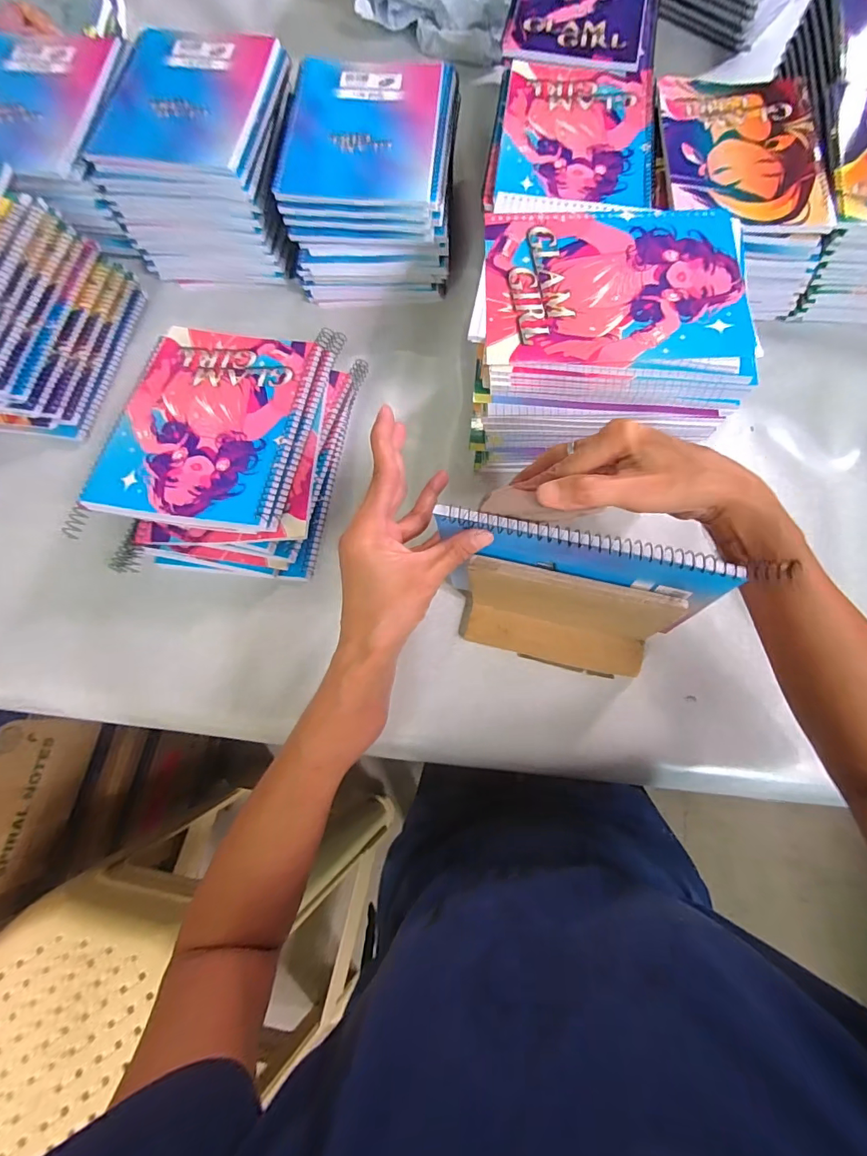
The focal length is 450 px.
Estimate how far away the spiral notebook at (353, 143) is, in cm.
45.4
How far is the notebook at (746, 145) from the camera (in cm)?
44.2
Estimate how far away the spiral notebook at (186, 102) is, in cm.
47.6
